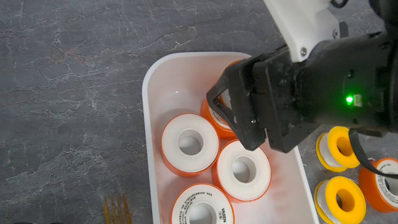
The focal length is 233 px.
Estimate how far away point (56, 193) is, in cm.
25.5
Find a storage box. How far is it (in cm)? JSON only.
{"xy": [151, 143], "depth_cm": 23.0}
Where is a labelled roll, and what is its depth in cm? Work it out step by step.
Position in the image: (202, 219)
Edges: (170, 220), (234, 220)
Size in pixels = 234 − 170 = 64 px
Real size ≈ 6.9 cm
Depth = focal length × real size / size in pixels = 233 × 6.9 / 64 = 25.1 cm
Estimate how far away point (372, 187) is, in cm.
32.3
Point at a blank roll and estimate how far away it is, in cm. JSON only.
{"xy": [190, 145], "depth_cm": 28.9}
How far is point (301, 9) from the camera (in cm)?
16.4
